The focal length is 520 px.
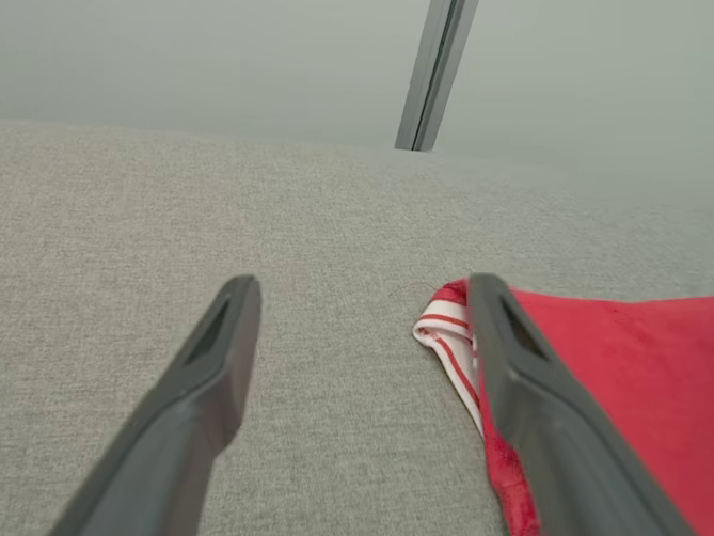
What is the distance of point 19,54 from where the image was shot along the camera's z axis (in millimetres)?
620

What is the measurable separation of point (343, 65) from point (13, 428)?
621mm

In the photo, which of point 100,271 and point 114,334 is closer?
point 114,334

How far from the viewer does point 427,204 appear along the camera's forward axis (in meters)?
0.38

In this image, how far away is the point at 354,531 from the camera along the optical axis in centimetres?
18.4

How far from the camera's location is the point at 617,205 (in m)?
0.45

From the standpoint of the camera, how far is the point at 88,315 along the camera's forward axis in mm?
237

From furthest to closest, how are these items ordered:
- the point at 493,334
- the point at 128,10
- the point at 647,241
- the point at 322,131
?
the point at 322,131
the point at 128,10
the point at 647,241
the point at 493,334

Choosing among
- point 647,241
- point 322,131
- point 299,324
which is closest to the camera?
point 299,324

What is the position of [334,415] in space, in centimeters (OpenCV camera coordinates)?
(-0.9, 6.0, 21.7)

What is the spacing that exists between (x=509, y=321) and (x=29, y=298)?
0.23 metres

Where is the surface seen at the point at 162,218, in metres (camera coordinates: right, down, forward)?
(-0.112, -0.029, 0.307)

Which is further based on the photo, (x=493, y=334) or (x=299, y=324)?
(x=299, y=324)

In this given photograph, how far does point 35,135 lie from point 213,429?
0.39 meters

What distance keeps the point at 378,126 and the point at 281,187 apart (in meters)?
0.44

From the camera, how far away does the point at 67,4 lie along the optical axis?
0.60 meters

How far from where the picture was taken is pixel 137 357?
223 mm

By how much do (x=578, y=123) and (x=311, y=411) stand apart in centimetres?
77.8

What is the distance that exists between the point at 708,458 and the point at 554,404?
7.82 inches

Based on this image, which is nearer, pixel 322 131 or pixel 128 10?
pixel 128 10

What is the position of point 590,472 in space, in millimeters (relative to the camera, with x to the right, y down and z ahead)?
(29, 25, 64)

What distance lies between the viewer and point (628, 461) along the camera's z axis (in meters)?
0.07

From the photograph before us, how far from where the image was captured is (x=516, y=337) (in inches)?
3.33
